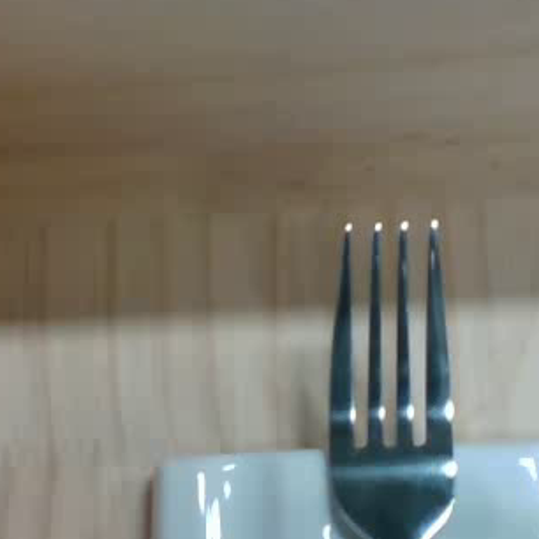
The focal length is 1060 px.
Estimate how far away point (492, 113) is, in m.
0.232
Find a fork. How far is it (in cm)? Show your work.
Position in the image: (393, 490)
Endpoints: (336, 502), (454, 496)
Span in the image = sqrt((454 - 336)^2 + (502 - 496)^2) = 118 px
Physical span ≈ 2.6 cm
Distance = focal length * physical span / span in the image = 1060 * 2.6 / 118 = 23.4 cm
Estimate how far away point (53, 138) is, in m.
0.236
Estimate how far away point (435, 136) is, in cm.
23.9
